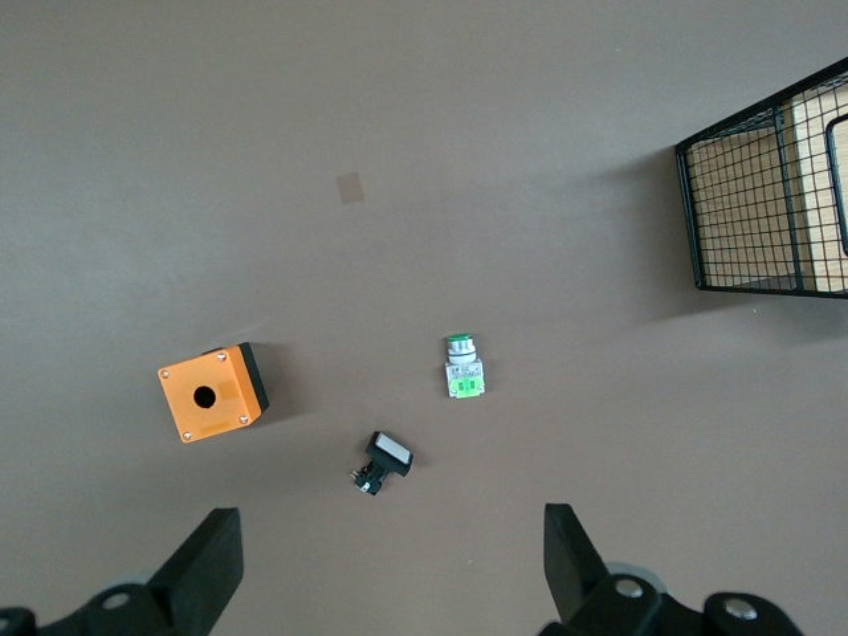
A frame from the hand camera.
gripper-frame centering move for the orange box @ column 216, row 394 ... 194 mm to the left / 34 mm down
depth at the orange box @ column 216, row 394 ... 492 mm
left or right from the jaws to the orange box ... left
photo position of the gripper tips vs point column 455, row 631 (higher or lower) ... higher
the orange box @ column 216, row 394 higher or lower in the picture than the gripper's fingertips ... higher
